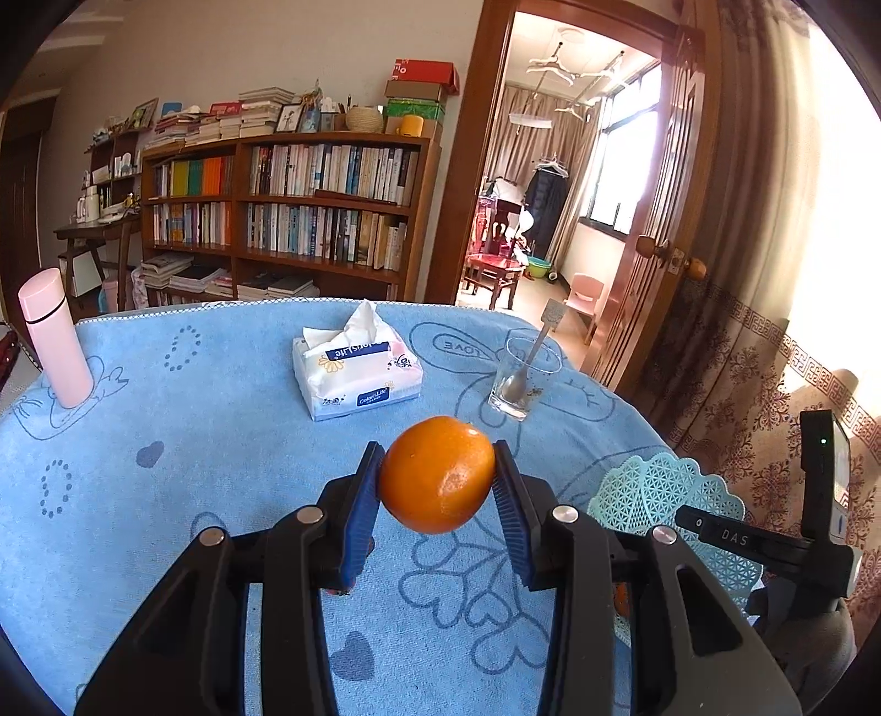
> Would the pale turquoise plastic lattice basket at x=640, y=495 be left of centre in a horizontally flipped copy of this image?
yes
> Applying a synthetic depth-of-field filter focused right near the lens, which would lose less detail, the white tissue pack or the orange at x=439, y=468?
the orange
